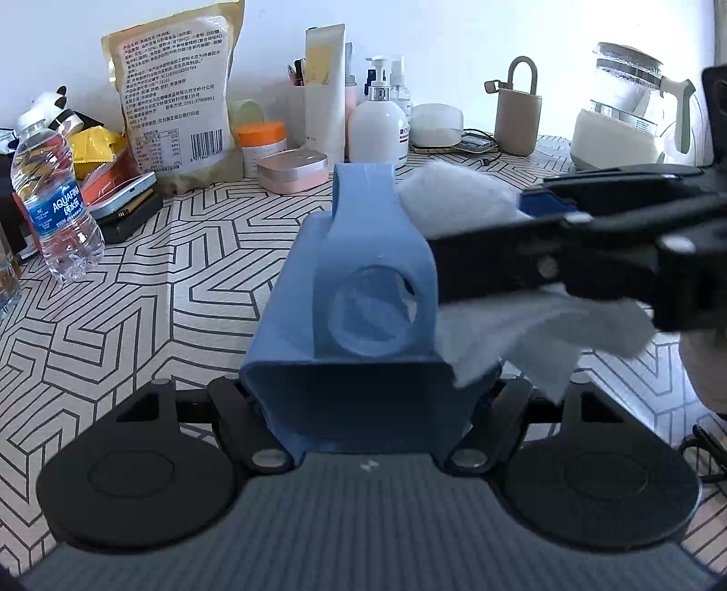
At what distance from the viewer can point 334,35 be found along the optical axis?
0.284 metres

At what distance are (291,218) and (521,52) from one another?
1.973 feet

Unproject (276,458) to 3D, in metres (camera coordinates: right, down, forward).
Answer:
(-0.019, 0.035, 0.062)

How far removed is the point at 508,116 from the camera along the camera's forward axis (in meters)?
0.451

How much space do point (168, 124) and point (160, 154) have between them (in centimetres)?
3.2

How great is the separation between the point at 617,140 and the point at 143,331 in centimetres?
55.7

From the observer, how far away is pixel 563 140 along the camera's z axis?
62.8 cm

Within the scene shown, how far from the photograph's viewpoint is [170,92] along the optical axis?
0.253 m

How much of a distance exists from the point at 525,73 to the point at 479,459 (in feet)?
2.217

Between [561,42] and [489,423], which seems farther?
[561,42]

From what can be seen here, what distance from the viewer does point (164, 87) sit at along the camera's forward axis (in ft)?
0.817

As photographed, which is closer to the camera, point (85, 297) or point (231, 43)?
point (85, 297)

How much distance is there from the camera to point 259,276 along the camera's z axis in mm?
224

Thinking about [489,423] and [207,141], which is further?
[207,141]

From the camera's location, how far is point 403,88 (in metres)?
0.387

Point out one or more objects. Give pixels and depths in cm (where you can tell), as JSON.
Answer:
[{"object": "kettle", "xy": [632, 109]}, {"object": "patterned tabletop", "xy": [172, 282], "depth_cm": 21.4}, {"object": "pump bottle", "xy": [377, 127], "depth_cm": 34.0}, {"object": "white cloth", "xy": [455, 200]}, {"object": "pink case", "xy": [292, 171], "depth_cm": 31.3}, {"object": "blue plastic container", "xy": [364, 282]}]

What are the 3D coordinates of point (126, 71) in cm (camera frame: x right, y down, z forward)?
(-24.1, -21.5, 22.4)

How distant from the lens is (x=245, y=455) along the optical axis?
61mm
